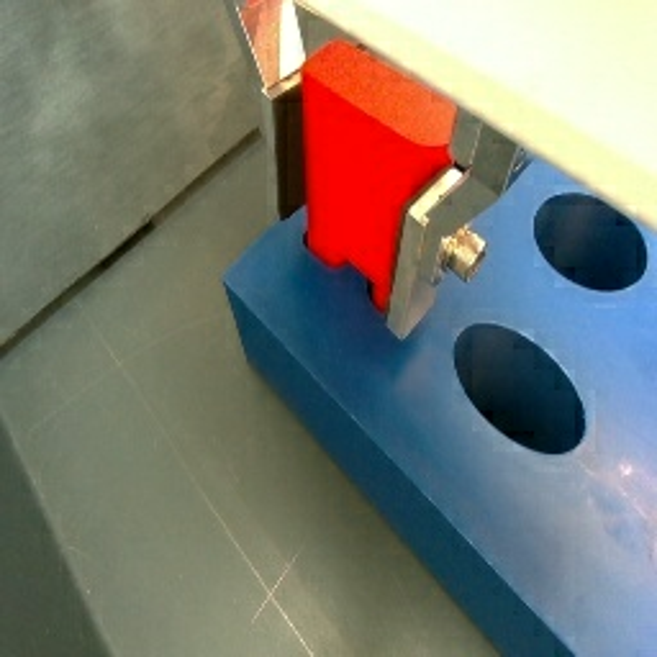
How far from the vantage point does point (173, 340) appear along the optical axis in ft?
0.715

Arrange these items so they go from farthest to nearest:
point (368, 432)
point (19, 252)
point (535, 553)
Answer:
point (19, 252) → point (368, 432) → point (535, 553)

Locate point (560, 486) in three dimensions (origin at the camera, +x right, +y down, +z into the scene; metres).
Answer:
(0.068, 0.033, 0.113)

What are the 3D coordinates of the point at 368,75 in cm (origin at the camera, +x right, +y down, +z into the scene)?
(1.5, -6.2, 12.9)

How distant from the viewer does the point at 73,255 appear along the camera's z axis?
23.5cm

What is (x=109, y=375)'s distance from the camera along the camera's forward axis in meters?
0.210

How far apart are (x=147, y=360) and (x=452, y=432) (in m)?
0.160

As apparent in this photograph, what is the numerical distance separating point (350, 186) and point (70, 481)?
0.162 meters

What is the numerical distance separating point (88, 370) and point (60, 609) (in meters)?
0.092

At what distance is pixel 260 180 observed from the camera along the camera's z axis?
0.273m

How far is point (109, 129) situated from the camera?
243 mm

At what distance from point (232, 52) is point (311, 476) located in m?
0.227

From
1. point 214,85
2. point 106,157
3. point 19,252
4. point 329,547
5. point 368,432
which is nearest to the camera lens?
point 368,432

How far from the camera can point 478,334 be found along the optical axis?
0.530ft

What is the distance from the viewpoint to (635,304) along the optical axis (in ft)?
0.486

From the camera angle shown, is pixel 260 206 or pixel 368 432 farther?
pixel 260 206

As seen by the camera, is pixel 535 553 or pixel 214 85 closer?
pixel 535 553

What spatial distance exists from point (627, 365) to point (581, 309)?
1.00 inches

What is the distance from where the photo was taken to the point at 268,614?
0.509ft

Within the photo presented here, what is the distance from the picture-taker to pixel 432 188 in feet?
0.372

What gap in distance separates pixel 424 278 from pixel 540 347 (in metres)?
0.055

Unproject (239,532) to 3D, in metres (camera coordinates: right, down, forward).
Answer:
(-0.034, 0.064, 0.170)

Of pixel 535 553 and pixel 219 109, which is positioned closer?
pixel 535 553
